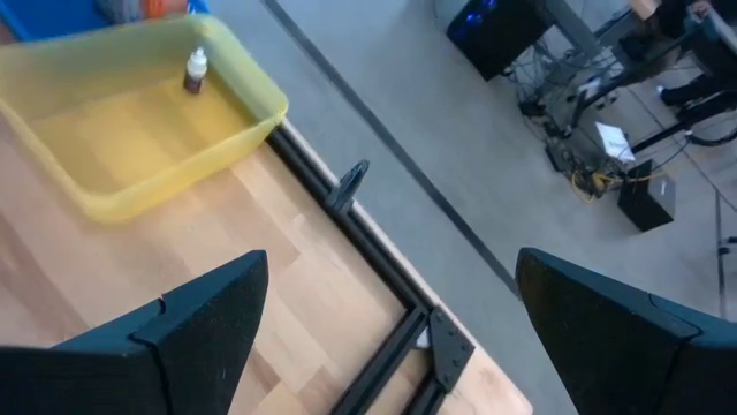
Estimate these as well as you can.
How much approach distance remains between the fingertips and the small bottle? 10.9 in
How much approach distance remains between the fingertips and the yellow bin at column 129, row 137? 9.0 in
The small bottle is the target. How far do I shift sideways and vertically to align? Left: 6.6 in / up: 2.4 in
am i left of the yellow bin No
